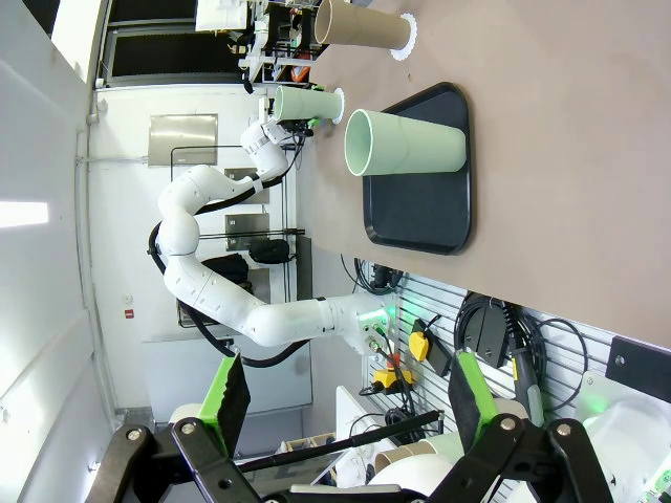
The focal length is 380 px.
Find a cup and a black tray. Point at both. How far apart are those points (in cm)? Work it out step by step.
Cup: at (385, 144), depth ≈ 44.6 cm
Black tray: at (413, 212), depth ≈ 65.4 cm
Gap in the image plane ≈ 9.4 cm
Depth gap = 65.4 - 44.6 = 20.8 cm
Straight-line distance = sqrt(gap in the image plane^2 + depth gap^2) = sqrt(9.4^2 + 20.8^2) = 22.8 cm
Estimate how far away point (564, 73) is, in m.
0.330
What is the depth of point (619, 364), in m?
0.407
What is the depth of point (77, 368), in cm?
314.8
